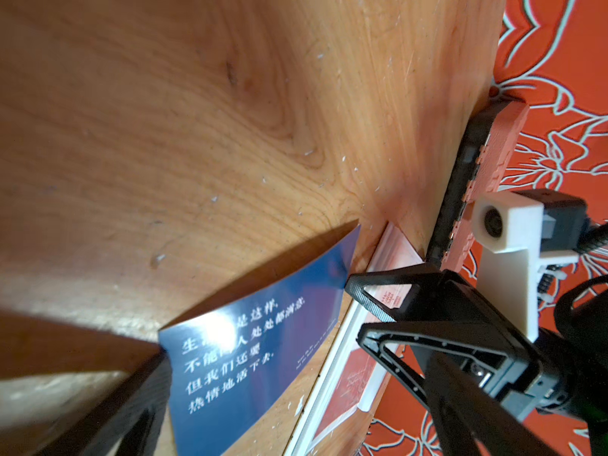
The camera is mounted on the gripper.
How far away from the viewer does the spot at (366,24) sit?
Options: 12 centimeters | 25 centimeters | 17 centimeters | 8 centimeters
12 centimeters
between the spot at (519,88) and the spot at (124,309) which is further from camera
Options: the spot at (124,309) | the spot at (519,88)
the spot at (519,88)
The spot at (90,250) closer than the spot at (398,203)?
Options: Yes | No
Yes
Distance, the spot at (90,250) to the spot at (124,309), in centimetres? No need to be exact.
2 centimeters
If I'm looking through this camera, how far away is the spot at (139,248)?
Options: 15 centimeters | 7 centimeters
7 centimeters
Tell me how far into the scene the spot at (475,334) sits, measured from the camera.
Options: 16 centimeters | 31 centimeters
16 centimeters
